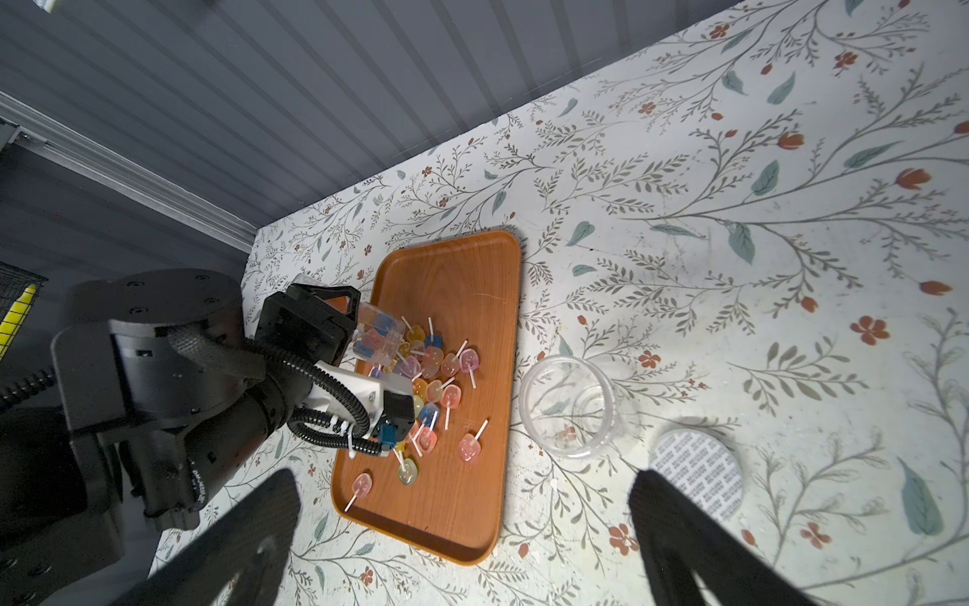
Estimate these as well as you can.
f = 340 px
range to the brown tray at (452,281) from gripper tips (cm) = 32.1
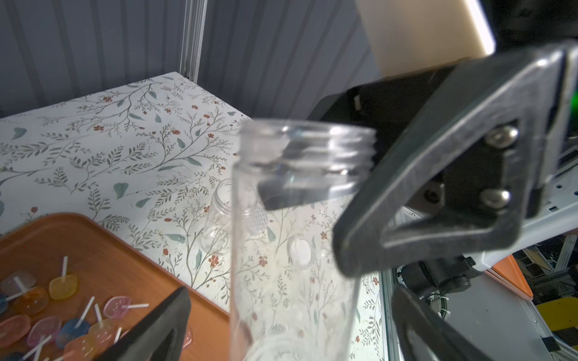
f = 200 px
range to the orange tray at (113,271) from gripper tips (cm) = 27.2
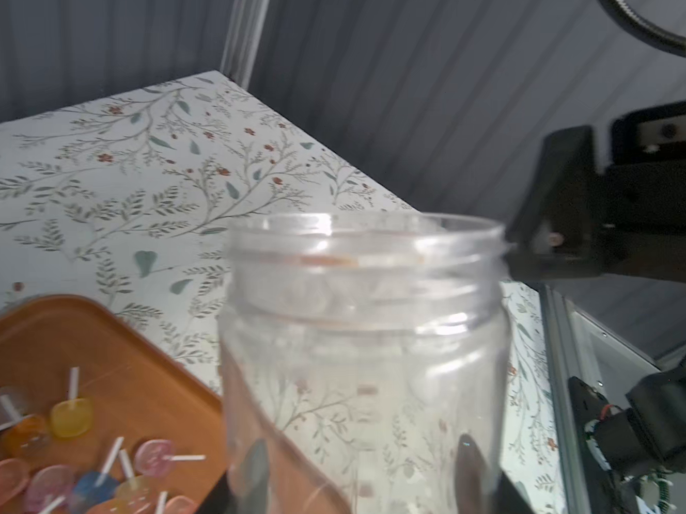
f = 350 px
range to the jar at (398,439) from gripper tips (cm) = 5.5
